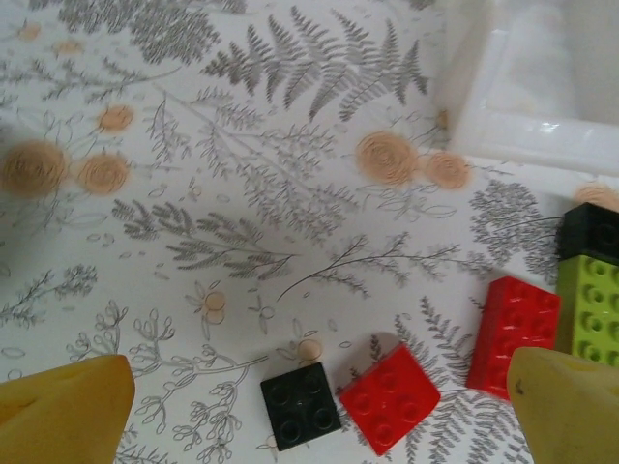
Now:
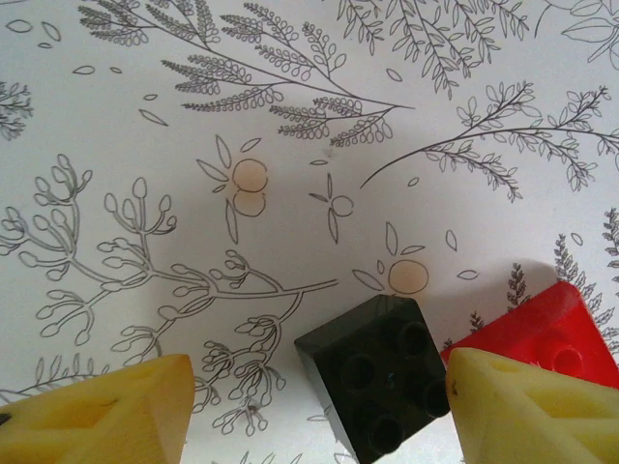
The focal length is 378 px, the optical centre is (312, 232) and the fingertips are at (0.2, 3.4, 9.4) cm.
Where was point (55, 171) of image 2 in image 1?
[107, 310]
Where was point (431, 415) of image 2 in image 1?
[320, 427]
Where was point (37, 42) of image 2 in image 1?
[101, 244]
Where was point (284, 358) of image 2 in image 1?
[240, 408]
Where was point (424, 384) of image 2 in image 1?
[317, 408]
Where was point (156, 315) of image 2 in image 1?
[162, 388]
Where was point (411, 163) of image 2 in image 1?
[304, 285]
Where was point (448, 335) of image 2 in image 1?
[338, 383]
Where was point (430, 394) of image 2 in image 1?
[318, 411]
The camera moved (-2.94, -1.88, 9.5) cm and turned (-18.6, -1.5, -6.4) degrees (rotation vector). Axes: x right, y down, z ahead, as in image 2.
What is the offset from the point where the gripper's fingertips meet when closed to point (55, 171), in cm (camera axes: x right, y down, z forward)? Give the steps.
Match in image 1: (107, 310)
Lens distortion: small
Without the rotation = (107, 310) rotated by (18.6, 1.5, 6.4) degrees = (120, 164)
Parallax in x = 120 - 55 = 65 px
Pixels from centre = 120 - 312 = -192 px
Depth = (focal length * move right - pixels from centre * move ahead) / parallax = (378 * (-2.94) - (-192) * 9.5) / 65 = (-1111.32 - (-1824)) / 65 = 712.68 / 65 = 11.0 cm
Right of the camera = (x - centre x) * depth / focal length = (55 - 312) * 11.0 / 378 = -7.5 cm
Down from the camera = (y - centre y) * depth / focal length = (171 - 232) * 11.0 / 378 = -1.8 cm
Offset = (right, down, depth) - fingertips = (-7.5, -1.8, 11.0) - (0.2, 3.4, 9.4) = (-7.7, -5.2, 1.6) cm
Between the fingers? no
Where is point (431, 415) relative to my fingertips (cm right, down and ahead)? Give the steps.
Match in image 1: (320, 427)
Lens distortion: small
Without the rotation = (320, 427) rotated by (18.6, 1.5, 6.4) degrees = (316, 290)
Parallax in y = 290 - 415 = -125 px
Pixels from centre = 290 - 232 = 58 px
Depth = (focal length * move down - pixels from centre * move ahead) / parallax = (378 * (-1.88) - 58 * 9.5) / (-125) = (-710.64 - 551) / (-125) = -1261.64 / (-125) = 10.1 cm
Right of the camera = (x - centre x) * depth / focal length = (431 - 312) * 10.1 / 378 = 3.2 cm
Down from the camera = (y - centre y) * depth / focal length = (415 - 232) * 10.1 / 378 = 4.9 cm
Offset = (right, down, depth) - fingertips = (3.2, 4.9, 10.1) - (0.2, 3.4, 9.4) = (3.0, 1.5, 0.7) cm
Between the fingers? maybe
